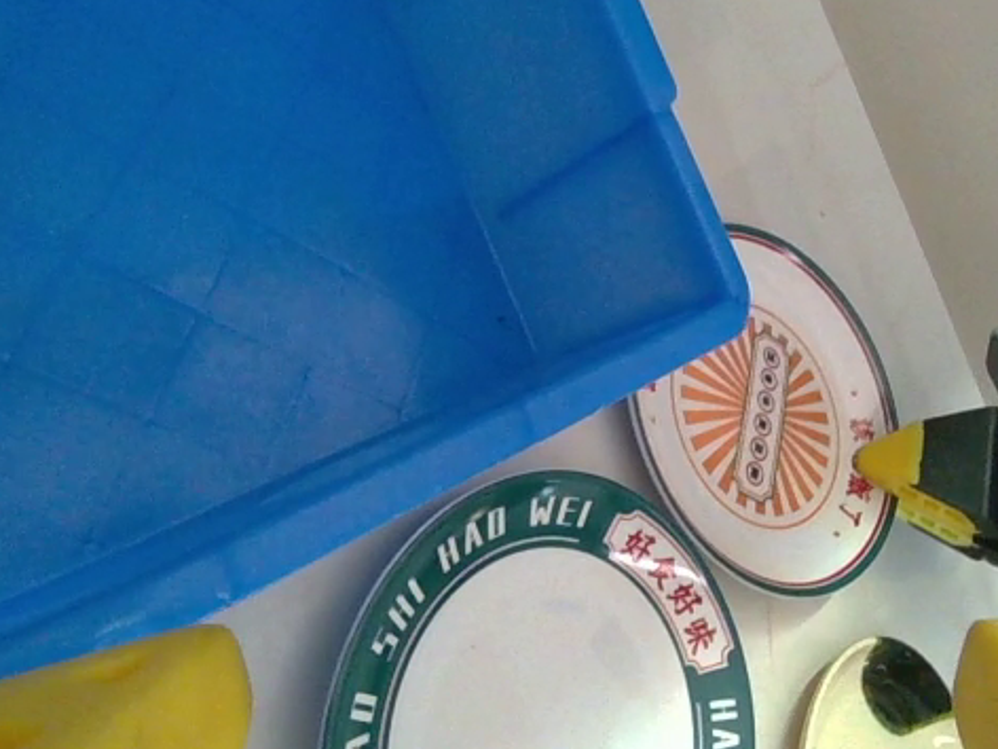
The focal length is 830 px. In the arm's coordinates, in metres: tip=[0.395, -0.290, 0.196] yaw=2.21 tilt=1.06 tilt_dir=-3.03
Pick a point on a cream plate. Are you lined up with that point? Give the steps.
Cream plate: pixel (540, 705)
Going straight down, the gripper lands at: (163, 692)
Offset right in the image ≈ 0.123 m
Offset up in the image ≈ -0.003 m
Image right, in the arm's axes = (cos(yaw), sin(yaw)) = (cos(2.21), sin(2.21)) = (-0.597, 0.803)
Image up, in the arm's axes = (-sin(yaw), cos(yaw)) = (-0.803, -0.597)
Move = offset right × image right + offset up × image up = 0.123 × (-0.597, 0.803) + (-0.003) × (-0.803, -0.597) = (-0.071, 0.101) m
Target = tip + move = (0.395, -0.290) + (-0.071, 0.101) = (0.324, -0.189) m
Distance to move = √((-0.071)² + 0.101²) = 0.123 m
Lined up (within 0.02 m)? 0.123 ≥ 0.02, so no
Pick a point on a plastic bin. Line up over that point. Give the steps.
Plastic bin: pixel (311, 204)
Going straight down, the gripper lands at: (163, 692)
Offset right in the image ≈ 0.018 m
Offset up in the image ≈ 0.151 m
Image right, in the arm's axes = (cos(yaw), sin(yaw)) = (cos(2.21), sin(2.21)) = (-0.597, 0.803)
Image up, in the arm's axes = (-sin(yaw), cos(yaw)) = (-0.803, -0.597)
Move = offset right × image right + offset up × image up = 0.018 × (-0.597, 0.803) + 0.151 × (-0.803, -0.597) = (-0.132, -0.076) m
Target = tip + move = (0.395, -0.290) + (-0.132, -0.076) = (0.263, -0.366) m
Distance to move = √((-0.132)² + (-0.076)²) = 0.152 m
Lined up already (within 0.02 m)? 0.152 ≥ 0.02, so no
